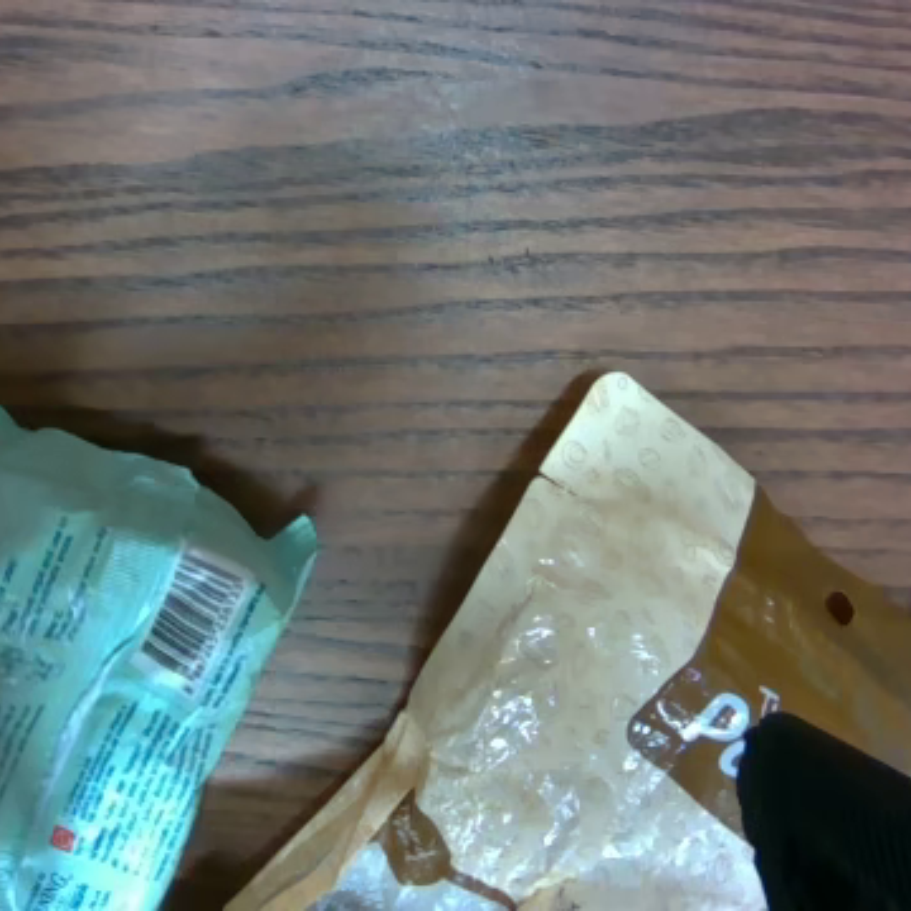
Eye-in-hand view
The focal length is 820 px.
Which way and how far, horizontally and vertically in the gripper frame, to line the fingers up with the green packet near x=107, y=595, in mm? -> 48 millimeters left, 22 millimeters down.
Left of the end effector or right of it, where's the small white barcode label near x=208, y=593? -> Left.
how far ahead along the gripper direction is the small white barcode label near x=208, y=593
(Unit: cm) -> 6.6 centimeters.
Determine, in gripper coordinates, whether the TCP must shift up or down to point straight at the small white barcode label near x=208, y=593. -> Down.
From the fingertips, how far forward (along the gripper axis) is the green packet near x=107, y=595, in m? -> 0.063 meters.
